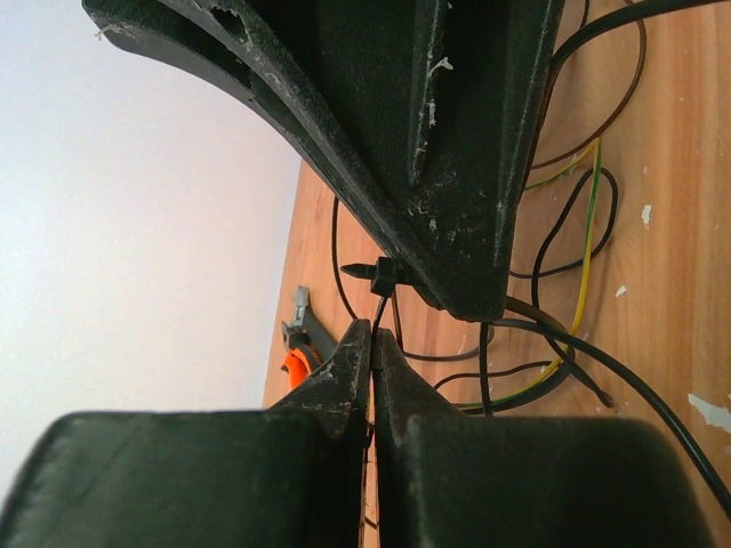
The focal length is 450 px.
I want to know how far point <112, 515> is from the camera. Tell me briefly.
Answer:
It's about 2.9 centimetres away.
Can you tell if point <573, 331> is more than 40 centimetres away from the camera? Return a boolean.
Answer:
False
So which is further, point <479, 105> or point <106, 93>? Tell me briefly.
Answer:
It's point <106, 93>.
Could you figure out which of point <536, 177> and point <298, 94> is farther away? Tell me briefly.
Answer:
Farther: point <536, 177>
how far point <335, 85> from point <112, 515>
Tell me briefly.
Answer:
The distance is about 8.3 centimetres.
